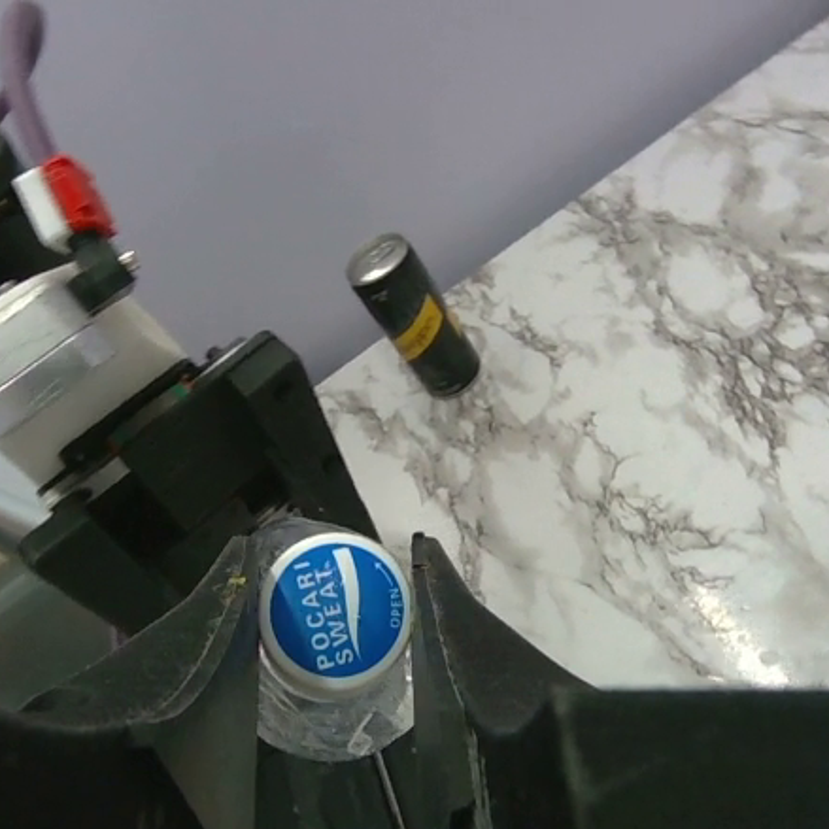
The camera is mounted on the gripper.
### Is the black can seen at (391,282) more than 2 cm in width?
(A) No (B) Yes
B

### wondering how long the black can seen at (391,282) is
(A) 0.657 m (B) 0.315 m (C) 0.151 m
C

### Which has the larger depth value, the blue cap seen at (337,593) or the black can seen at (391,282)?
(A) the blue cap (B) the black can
B

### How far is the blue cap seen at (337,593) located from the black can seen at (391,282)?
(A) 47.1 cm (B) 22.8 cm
A

